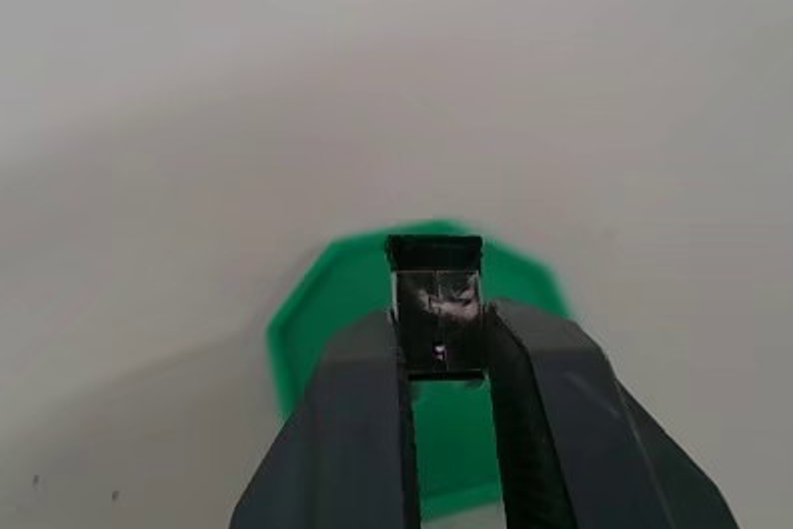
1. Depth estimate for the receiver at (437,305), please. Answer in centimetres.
Roughly 9.9 cm
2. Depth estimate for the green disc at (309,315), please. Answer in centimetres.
Roughly 12.0 cm
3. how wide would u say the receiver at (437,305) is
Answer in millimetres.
Roughly 11 mm
